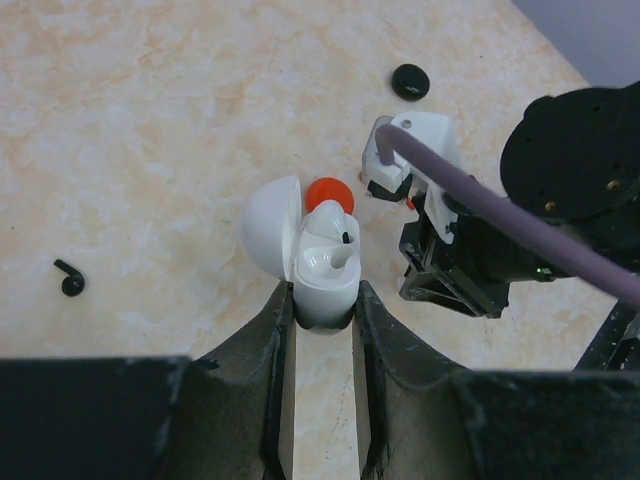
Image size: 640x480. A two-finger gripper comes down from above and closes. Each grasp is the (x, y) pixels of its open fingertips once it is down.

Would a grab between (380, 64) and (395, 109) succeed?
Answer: No

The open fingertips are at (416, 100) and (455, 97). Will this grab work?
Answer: No

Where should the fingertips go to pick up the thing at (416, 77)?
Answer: [[385, 70], [430, 102]]

